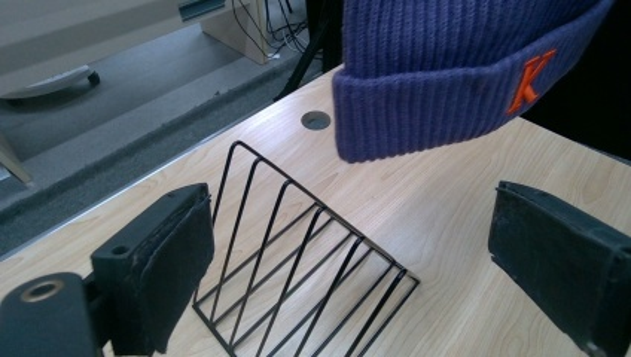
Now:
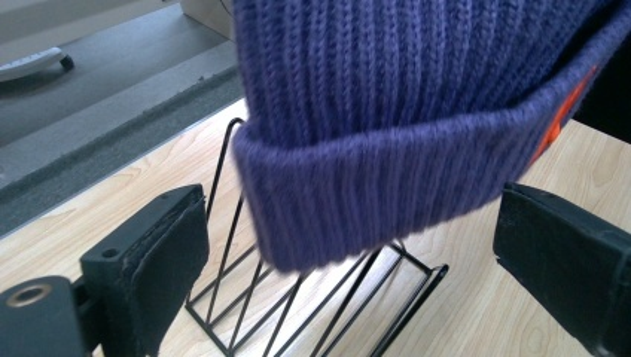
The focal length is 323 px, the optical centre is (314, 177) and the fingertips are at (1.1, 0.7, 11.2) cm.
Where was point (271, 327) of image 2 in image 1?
[263, 330]
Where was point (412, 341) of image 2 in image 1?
[398, 344]
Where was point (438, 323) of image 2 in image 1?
[423, 328]
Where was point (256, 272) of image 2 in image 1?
[250, 281]
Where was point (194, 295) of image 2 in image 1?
[200, 296]
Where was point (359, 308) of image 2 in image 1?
[346, 317]
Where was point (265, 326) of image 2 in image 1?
[260, 327]
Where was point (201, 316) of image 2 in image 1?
[206, 314]
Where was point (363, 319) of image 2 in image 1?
[351, 325]
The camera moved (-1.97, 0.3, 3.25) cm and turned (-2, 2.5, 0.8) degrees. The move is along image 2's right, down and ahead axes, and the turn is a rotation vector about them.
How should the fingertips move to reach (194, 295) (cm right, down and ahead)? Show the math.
Same point in image 1: (200, 296)
Lens distortion: small
With the camera's turn undone = (200, 296) rotated by (2, -2.5, -0.8) degrees = (187, 287)
Parallax in y = 287 - 295 = -8 px, too small to triangulate
Estimated depth ≈ 31.0 cm
Right of the camera = (x - centre x) × depth / focal length = (194 - 314) × 31.0 / 323 = -11.5 cm
Down from the camera = (y - centre y) × depth / focal length = (295 - 177) × 31.0 / 323 = 11.3 cm
Offset = (right, down, depth) - fingertips = (-11.5, 11.3, 31.0) - (1.1, 0.7, 11.2) = (-12.6, 10.6, 19.8) cm
Between the fingers? no
